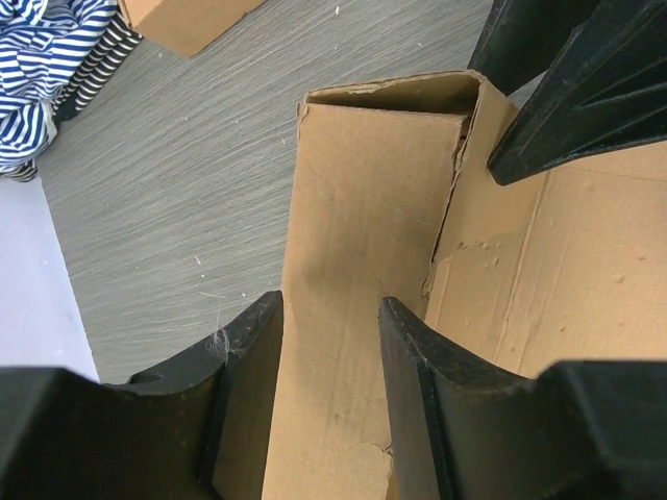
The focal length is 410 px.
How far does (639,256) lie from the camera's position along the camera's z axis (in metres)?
0.255

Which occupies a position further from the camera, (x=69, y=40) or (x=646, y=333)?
(x=69, y=40)

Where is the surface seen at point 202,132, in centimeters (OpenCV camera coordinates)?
(-13.0, -11.8, 40.3)

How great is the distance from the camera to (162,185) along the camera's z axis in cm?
44.0

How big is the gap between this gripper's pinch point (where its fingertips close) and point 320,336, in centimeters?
2.2

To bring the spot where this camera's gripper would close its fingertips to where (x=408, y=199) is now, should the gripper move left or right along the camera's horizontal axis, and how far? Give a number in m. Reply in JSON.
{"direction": "right", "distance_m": 0.027}

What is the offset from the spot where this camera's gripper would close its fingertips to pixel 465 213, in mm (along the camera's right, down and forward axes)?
(51, -31, 1)

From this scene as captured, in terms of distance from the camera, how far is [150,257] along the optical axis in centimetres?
46.6

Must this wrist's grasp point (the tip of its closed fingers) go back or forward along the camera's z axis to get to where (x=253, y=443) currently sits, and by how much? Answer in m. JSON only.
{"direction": "back", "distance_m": 0.049}

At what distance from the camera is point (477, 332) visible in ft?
0.954

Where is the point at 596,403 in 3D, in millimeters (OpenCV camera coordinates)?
(22, 13, 33)

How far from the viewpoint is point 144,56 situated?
423 mm

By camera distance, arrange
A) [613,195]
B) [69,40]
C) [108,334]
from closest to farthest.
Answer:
[613,195]
[69,40]
[108,334]

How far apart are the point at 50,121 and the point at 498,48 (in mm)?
523

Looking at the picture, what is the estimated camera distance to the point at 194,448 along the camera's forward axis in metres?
0.060

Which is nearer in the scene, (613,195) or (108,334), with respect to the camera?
(613,195)

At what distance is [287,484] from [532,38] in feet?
0.690

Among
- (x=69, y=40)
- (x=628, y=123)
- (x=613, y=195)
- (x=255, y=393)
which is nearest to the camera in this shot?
(x=255, y=393)

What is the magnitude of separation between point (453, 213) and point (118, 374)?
0.538 m

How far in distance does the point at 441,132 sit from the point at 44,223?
0.640 metres

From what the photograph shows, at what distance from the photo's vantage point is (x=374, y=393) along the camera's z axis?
15.5 centimetres

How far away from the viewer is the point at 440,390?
0.223ft

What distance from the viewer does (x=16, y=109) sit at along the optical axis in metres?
0.454

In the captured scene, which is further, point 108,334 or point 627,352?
point 108,334

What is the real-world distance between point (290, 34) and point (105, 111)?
25.5 centimetres

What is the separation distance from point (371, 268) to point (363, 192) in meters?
0.027

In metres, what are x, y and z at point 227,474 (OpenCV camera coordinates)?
(-0.020, 0.042, 0.077)
